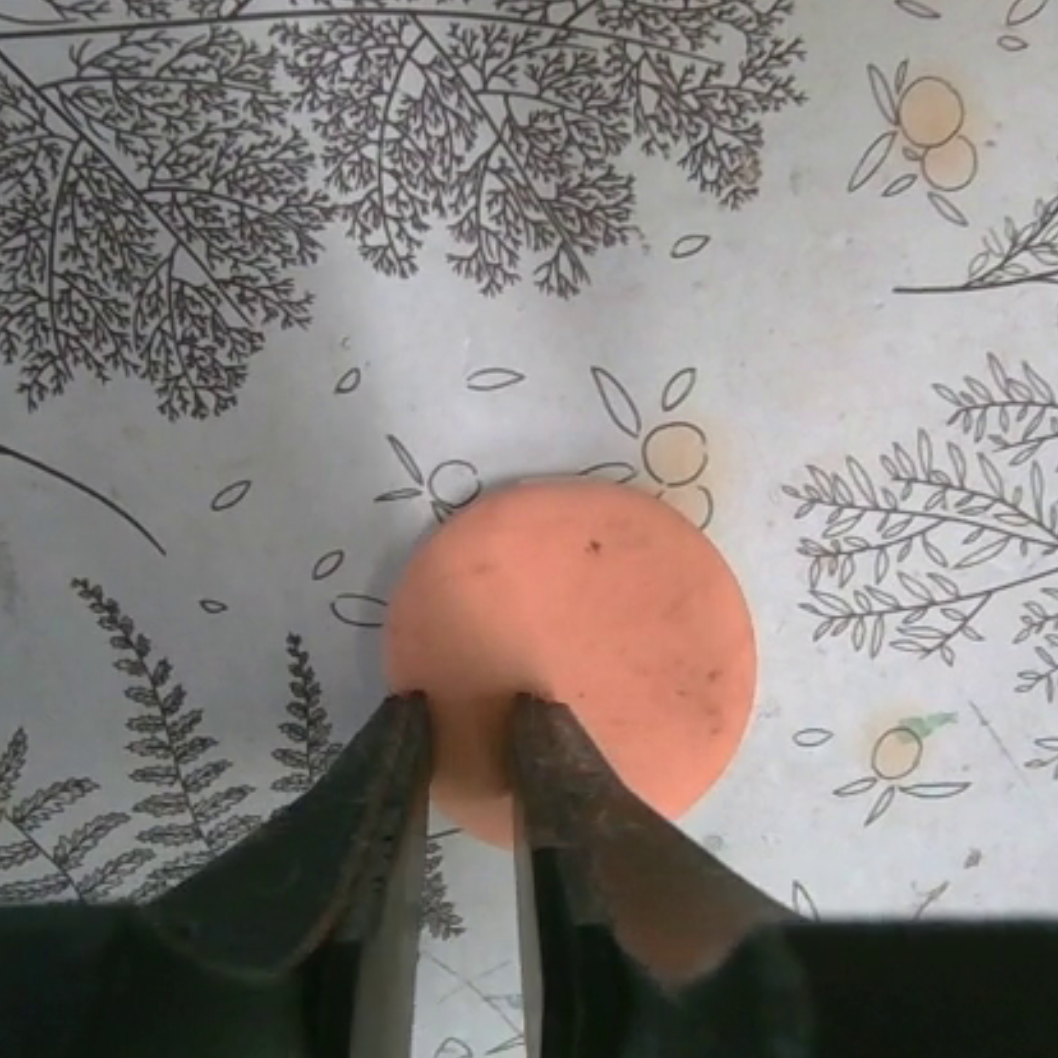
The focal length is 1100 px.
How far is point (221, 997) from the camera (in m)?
0.040
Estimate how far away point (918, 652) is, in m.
0.166
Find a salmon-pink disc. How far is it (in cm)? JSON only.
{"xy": [563, 601], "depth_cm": 14.8}
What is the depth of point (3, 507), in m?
0.138
